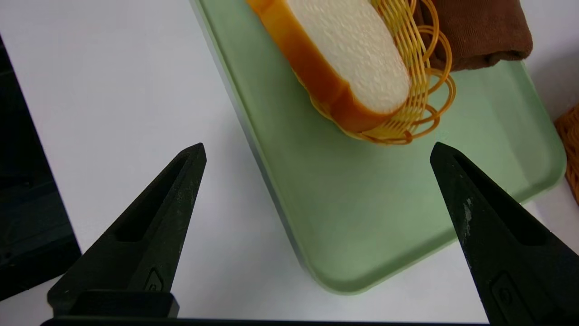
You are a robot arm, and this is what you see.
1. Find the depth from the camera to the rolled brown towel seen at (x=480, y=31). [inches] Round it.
9 in.
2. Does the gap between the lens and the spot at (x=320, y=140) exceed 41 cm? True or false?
False.
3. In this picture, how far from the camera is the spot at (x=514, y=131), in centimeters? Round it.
28 cm.
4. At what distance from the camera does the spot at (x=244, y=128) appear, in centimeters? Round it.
24 cm.
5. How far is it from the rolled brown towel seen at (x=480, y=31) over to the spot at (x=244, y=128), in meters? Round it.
0.20 m.
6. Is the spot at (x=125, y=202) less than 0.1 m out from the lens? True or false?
False.
